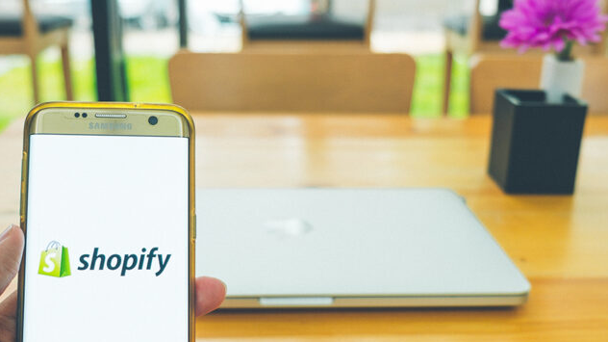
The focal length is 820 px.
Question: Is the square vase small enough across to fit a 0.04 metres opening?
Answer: Nope

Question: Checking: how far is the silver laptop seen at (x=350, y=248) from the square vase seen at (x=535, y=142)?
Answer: 0.247 metres

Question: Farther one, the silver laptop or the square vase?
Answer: The square vase

